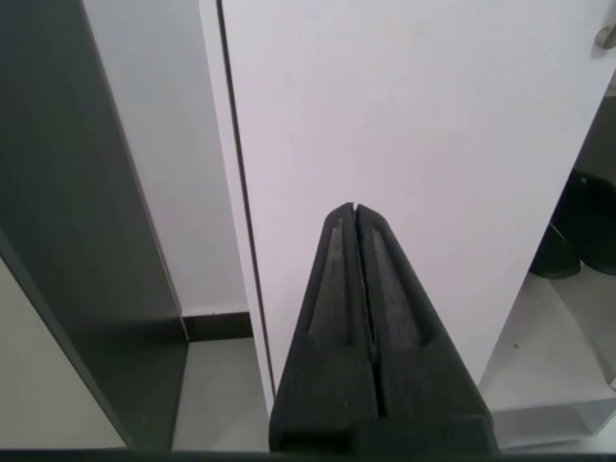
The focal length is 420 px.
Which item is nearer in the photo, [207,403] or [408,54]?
[408,54]

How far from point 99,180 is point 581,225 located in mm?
555

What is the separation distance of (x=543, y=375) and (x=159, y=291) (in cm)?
57.3

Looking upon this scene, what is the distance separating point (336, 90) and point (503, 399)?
50.8cm

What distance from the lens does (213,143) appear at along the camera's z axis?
1.818ft

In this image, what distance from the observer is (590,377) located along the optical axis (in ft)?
1.88

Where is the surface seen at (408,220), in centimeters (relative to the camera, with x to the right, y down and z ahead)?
(7.4, -0.8, 31.2)

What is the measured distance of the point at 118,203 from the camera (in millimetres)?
510

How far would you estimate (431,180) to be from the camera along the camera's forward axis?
29.0 centimetres

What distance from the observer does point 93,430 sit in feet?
1.59

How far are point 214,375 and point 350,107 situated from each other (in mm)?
632

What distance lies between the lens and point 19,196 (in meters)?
0.33

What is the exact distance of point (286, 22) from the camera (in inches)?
8.54

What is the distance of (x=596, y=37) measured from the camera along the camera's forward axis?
0.774 ft

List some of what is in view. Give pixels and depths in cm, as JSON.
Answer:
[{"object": "black slippers", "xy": [585, 238], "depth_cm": 47.9}, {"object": "closed door", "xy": [425, 116], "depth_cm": 25.9}]

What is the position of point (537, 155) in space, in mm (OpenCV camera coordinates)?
(157, -51, 286)

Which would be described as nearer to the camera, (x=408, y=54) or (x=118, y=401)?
(x=408, y=54)

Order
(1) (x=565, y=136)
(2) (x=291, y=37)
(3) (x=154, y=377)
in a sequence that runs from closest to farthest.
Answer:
(2) (x=291, y=37)
(1) (x=565, y=136)
(3) (x=154, y=377)
